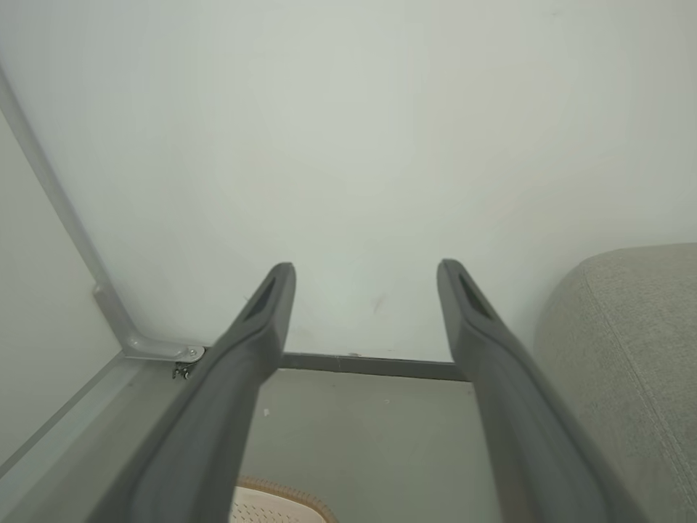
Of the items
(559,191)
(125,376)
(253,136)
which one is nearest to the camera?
(559,191)

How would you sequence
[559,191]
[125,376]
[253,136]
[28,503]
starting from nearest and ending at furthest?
[559,191]
[253,136]
[28,503]
[125,376]

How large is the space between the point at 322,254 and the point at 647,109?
47.2 cm

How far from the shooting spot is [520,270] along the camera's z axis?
542 millimetres

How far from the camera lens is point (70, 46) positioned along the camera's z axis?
0.529 m

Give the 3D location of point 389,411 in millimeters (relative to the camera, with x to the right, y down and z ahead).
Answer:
(78, 280, 671)

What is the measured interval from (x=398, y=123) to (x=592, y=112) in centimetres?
22.7

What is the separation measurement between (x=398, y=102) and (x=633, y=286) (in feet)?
1.104

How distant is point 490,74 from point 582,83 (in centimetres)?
10.2

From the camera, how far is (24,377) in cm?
61.9

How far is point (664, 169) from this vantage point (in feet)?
1.378

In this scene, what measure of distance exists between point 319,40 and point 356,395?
0.609 meters

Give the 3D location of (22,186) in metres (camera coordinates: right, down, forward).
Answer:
(-0.581, -0.134, 0.618)

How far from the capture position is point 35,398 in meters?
0.636

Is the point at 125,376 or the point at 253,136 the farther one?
the point at 125,376

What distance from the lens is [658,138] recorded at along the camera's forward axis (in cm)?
40.5

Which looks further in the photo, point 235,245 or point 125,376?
point 125,376

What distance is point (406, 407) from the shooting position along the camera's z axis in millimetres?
671

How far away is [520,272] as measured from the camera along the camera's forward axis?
21.43 inches

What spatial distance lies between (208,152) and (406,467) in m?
0.598

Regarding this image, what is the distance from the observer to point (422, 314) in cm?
63.6

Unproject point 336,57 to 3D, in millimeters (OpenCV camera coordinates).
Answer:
(-14, -259, 451)
